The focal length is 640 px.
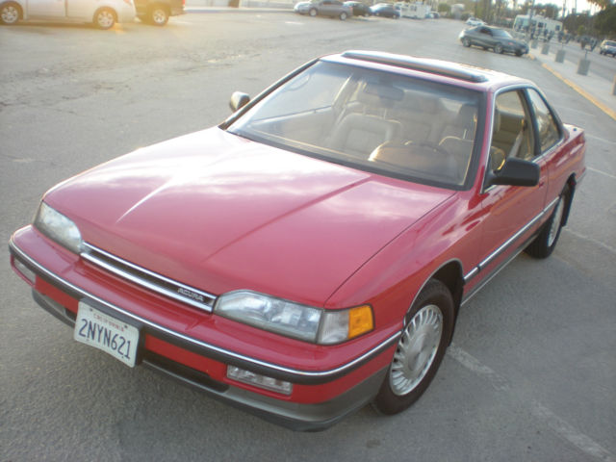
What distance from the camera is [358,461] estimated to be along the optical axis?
8.92 feet

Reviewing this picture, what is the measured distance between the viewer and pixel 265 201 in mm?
2945

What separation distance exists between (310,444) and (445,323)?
930mm

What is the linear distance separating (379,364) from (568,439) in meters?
1.18

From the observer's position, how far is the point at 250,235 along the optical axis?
8.66 feet

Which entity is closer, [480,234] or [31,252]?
[31,252]

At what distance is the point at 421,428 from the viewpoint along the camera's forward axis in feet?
9.83

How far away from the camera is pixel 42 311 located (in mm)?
3512

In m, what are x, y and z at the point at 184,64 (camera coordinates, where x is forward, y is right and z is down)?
(14.05, -2.72, -3.68)

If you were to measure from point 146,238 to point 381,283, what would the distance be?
972mm

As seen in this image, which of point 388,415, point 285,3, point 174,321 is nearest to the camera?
point 174,321

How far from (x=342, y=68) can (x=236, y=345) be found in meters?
2.43

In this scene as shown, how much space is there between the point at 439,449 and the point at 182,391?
47.6 inches

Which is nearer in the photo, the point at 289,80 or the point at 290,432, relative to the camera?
the point at 290,432

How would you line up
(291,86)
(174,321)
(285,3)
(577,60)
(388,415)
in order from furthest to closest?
1. (285,3)
2. (577,60)
3. (291,86)
4. (388,415)
5. (174,321)

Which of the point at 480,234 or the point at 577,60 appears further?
the point at 577,60

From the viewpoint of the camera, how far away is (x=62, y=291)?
8.89 feet

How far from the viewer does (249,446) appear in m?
2.71

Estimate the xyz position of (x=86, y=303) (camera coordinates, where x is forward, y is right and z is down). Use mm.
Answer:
(2586, -898, 294)

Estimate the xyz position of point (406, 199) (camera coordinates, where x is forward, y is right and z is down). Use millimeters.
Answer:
(3156, 488, -155)

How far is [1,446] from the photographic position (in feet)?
8.29

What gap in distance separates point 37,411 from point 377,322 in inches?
59.4

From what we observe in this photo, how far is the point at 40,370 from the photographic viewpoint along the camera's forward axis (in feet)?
9.88
